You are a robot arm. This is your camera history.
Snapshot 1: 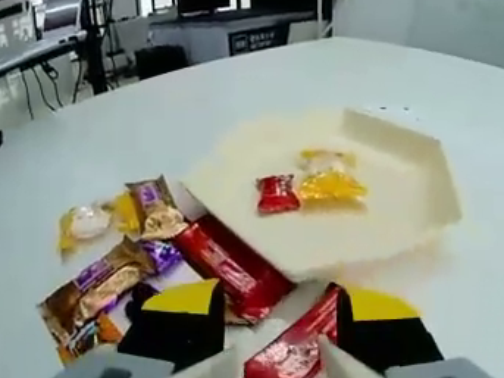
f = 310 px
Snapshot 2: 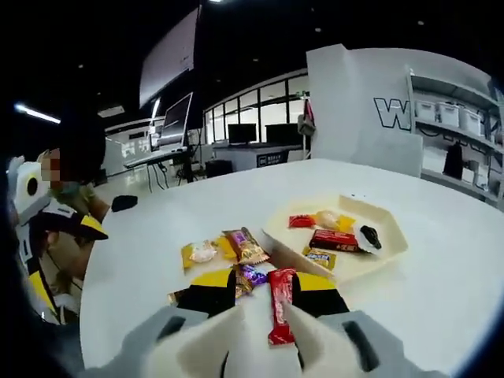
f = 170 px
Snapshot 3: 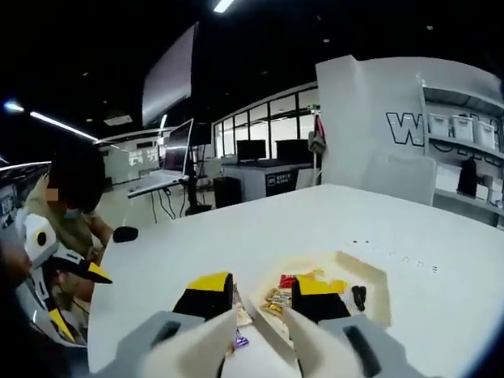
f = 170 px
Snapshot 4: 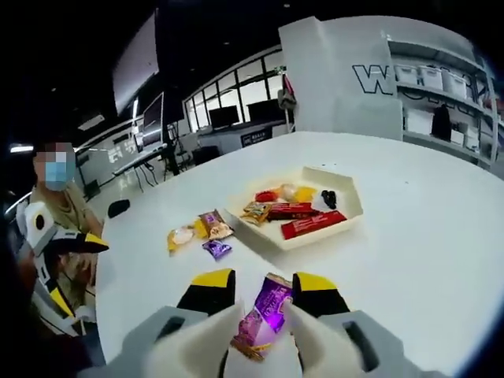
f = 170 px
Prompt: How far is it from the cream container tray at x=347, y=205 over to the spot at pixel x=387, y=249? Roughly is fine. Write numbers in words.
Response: One hundred millimetres.

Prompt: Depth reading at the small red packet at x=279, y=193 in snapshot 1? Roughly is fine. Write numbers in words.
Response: Two hundred thirty-two millimetres.

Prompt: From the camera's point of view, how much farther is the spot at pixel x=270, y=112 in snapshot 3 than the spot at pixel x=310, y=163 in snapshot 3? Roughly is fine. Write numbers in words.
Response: One thousand three hundred forty-nine millimetres.

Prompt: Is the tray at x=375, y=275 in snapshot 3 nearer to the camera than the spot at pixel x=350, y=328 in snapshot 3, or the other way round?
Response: The spot at pixel x=350, y=328 in snapshot 3.

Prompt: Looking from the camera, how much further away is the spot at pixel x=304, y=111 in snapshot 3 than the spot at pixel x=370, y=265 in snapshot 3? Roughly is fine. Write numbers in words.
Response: Two thousand nine hundred seventy-eight millimetres.

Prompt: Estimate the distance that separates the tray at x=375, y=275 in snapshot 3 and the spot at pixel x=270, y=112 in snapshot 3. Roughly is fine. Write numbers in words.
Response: Four thousand two hundred twenty-eight millimetres.

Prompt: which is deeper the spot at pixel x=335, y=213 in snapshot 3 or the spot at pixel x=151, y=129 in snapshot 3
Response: The spot at pixel x=151, y=129 in snapshot 3.

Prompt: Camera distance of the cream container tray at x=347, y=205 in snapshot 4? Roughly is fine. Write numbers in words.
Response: Two hundred thirty-eight millimetres.

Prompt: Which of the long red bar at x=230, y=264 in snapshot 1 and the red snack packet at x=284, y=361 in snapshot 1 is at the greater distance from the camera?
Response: The long red bar.

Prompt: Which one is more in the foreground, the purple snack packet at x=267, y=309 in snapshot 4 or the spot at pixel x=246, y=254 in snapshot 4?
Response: The purple snack packet at x=267, y=309 in snapshot 4.

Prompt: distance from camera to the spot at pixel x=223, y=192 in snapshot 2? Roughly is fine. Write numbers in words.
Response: Four hundred sixty-one millimetres.

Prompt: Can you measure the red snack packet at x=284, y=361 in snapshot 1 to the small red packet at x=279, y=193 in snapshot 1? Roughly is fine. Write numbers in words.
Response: One hundred thirty millimetres.

